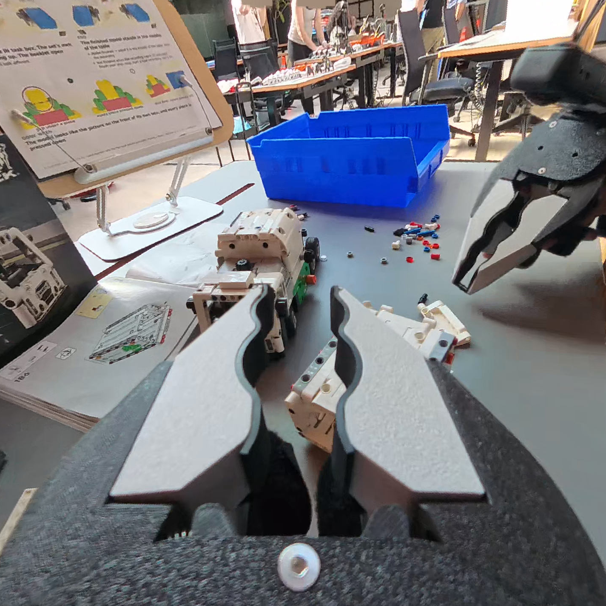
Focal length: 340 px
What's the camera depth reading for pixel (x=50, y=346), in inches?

14.6 inches

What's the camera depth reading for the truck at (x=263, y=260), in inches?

12.3 inches

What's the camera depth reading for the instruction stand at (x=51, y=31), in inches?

18.3 inches

